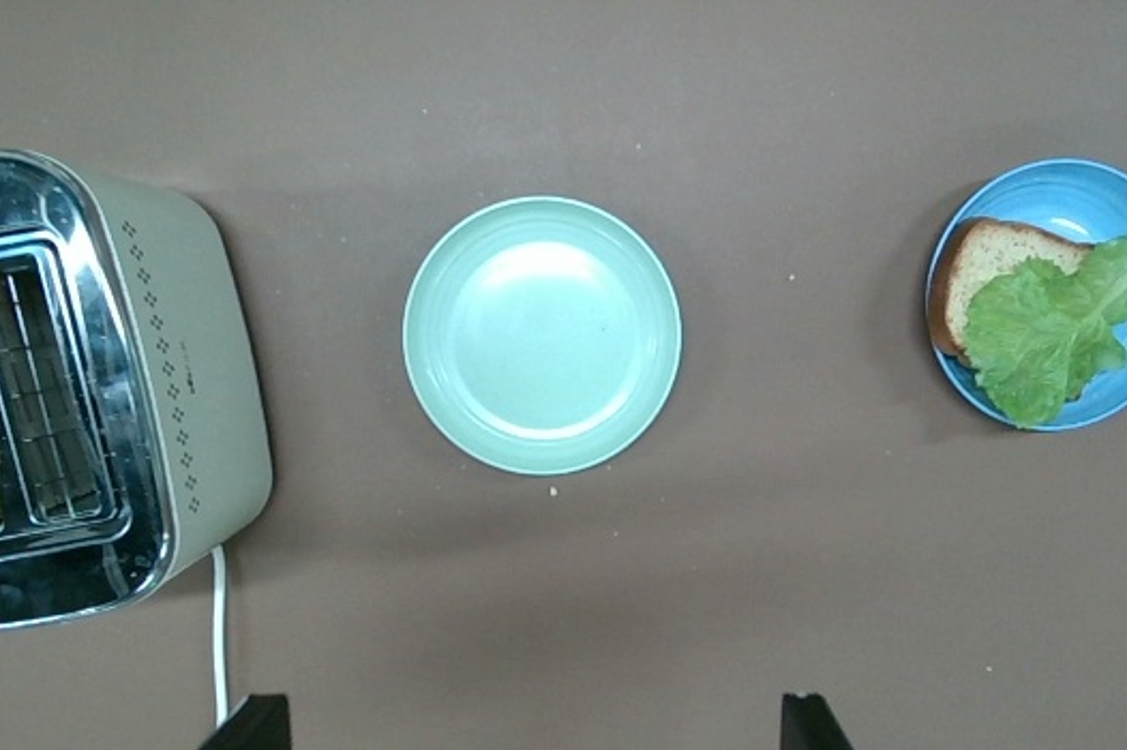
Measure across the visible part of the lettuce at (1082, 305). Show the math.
Actual size ≈ 9.3 cm
Endpoints: (1049, 262), (1125, 360)
Apparent size = √((1125 − 1049)² + (360 − 262)²) = 124 px
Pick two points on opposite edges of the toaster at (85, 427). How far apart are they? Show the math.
Actual size ≈ 23.7 cm
Endpoints: (85, 170), (85, 616)
Apparent size = 616 − 170 = 446 px
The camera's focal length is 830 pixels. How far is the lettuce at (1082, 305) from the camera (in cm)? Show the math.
Depth = focal length × actual size ÷ apparent size = 830 × 9.3 ÷ 124 = 62.3 cm
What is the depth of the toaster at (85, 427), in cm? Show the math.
Depth = focal length × actual size ÷ apparent size = 830 × 23.7 ÷ 446 = 44.1 cm
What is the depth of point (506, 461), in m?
0.609
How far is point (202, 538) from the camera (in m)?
0.488
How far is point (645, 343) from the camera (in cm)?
60.6
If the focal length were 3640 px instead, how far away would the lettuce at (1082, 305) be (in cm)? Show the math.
Depth = focal length × actual size ÷ apparent size = 3640 × 9.3 ÷ 124 = 273.0 cm
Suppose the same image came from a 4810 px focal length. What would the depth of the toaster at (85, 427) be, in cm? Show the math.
Depth = focal length × actual size ÷ apparent size = 4810 × 23.7 ÷ 446 = 255.6 cm
